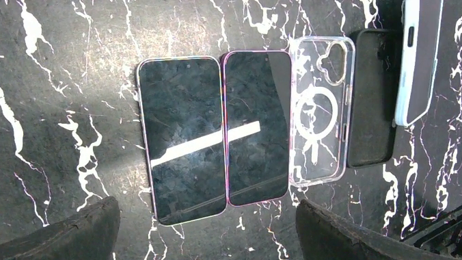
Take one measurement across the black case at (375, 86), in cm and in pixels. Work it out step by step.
Physical size ≈ 15.2 cm
Opposite edges: (373, 164), (377, 29)
Apparent size = √((377 - 373)² + (164 - 29)²) = 135 px
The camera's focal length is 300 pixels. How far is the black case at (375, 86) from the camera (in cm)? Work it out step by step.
Depth = focal length · physical size / apparent size = 300 · 15.2 / 135 = 33.8 cm
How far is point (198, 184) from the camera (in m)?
0.274
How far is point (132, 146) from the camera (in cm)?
25.1
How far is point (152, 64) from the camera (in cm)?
23.3
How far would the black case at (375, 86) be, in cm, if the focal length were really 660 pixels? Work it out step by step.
Depth = focal length · physical size / apparent size = 660 · 15.2 / 135 = 74.3 cm
